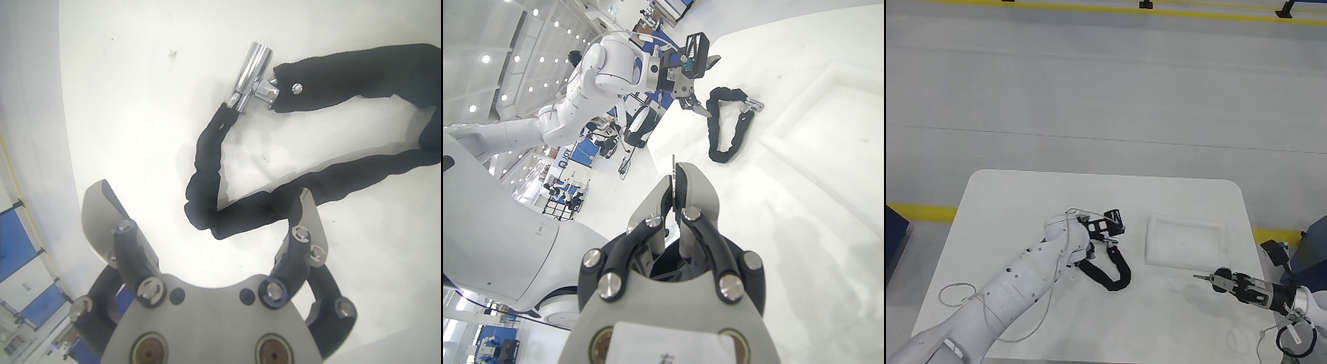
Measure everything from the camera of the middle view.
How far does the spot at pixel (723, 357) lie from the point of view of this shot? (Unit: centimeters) roughly 4.0 centimeters
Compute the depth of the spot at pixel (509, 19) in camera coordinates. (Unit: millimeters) roughly 2875 millimeters
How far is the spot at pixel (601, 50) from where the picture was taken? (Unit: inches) roughly 11.8 inches
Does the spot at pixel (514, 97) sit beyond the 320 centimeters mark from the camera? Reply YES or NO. YES
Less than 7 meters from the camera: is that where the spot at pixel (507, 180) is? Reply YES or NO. YES
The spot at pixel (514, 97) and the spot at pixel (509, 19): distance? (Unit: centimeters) roughly 205.0 centimeters
